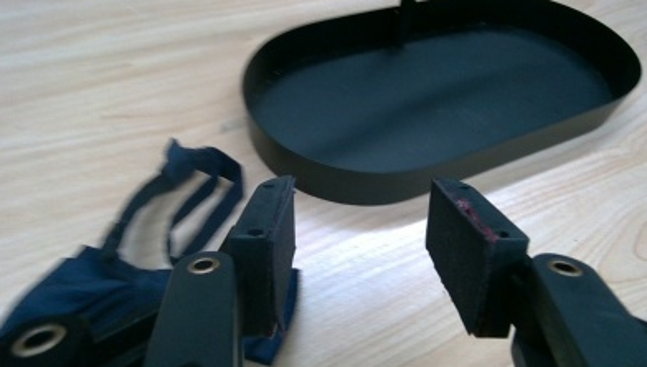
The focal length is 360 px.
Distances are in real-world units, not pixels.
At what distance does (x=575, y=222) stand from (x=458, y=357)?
0.112 metres

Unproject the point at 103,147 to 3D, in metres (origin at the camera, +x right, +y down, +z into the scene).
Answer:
(-0.137, -0.022, 0.224)

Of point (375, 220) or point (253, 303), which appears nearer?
point (253, 303)

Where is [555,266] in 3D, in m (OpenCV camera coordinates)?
(0.044, 0.016, 0.067)

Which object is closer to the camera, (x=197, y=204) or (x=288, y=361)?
(x=288, y=361)

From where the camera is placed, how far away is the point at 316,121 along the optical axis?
24.4 centimetres

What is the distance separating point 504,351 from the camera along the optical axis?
158 millimetres

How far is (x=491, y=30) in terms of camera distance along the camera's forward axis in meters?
0.327

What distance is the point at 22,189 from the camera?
0.202 meters

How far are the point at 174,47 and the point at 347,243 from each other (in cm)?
22.4

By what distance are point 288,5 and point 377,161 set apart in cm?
21.1

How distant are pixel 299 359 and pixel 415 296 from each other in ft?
0.202

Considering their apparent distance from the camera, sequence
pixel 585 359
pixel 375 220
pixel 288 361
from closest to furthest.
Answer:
pixel 585 359 → pixel 288 361 → pixel 375 220

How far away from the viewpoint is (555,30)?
0.313 metres

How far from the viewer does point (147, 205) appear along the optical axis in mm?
198

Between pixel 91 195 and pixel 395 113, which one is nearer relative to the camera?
pixel 91 195

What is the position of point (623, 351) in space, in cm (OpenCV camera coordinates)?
(4.2, 2.3, 4.9)

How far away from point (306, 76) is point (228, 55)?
0.229ft

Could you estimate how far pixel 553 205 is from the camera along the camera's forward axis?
0.689ft

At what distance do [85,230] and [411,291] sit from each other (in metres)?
0.170

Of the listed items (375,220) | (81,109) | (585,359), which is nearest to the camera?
(585,359)

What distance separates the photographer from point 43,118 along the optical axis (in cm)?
23.8

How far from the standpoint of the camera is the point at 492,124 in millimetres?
249
